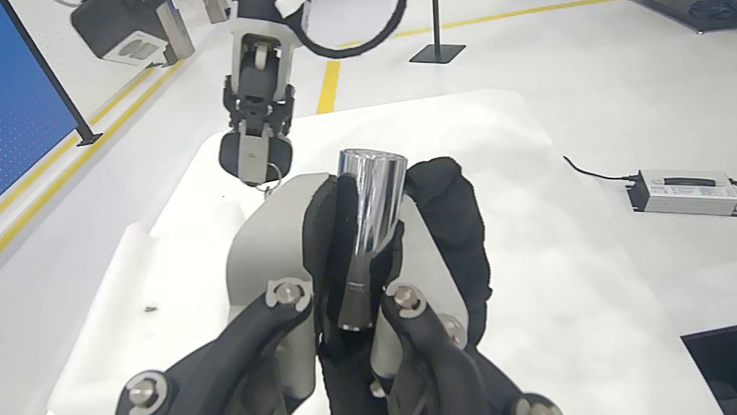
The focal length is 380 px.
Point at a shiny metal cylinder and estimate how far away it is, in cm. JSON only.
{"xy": [376, 175], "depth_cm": 10.3}
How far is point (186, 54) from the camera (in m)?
3.85
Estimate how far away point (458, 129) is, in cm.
60.5
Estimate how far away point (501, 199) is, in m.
0.47
